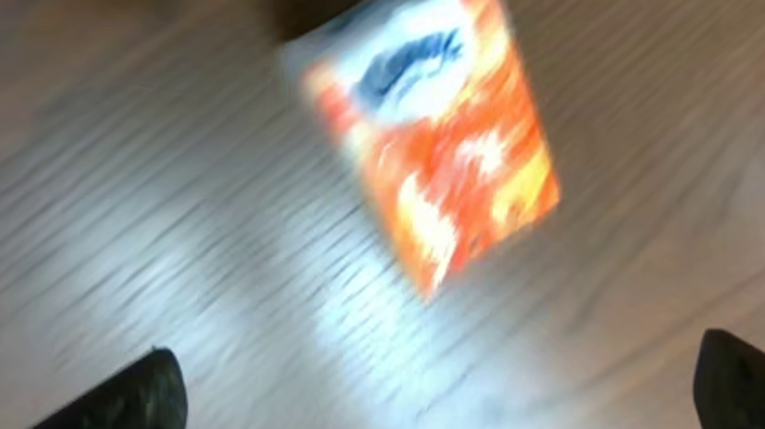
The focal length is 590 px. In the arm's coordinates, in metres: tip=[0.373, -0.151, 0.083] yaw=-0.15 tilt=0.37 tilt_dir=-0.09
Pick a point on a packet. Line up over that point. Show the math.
Packet: at (408, 75)
Where the gripper would land: (310, 173)
Offset right in the picture ≈ 0.019 m
Offset up in the picture ≈ 0.035 m
Picture right, in the arm's axes = (cos(yaw), sin(yaw)) = (cos(-0.15), sin(-0.15)) = (0.989, -0.149)
Picture up, in the arm's axes = (-sin(yaw), cos(yaw)) = (0.149, 0.989)
Move = offset right × picture right + offset up × picture up = 0.019 × (0.989, -0.149) + 0.035 × (0.149, 0.989) = (0.024, 0.032) m
New position = tip + move = (0.373, -0.151) + (0.024, 0.032) = (0.397, -0.119) m
Length of the move = √(0.024² + 0.032²) = 0.040 m
Lined up already (within 0.02 m)? 0.040 ≥ 0.02, so no
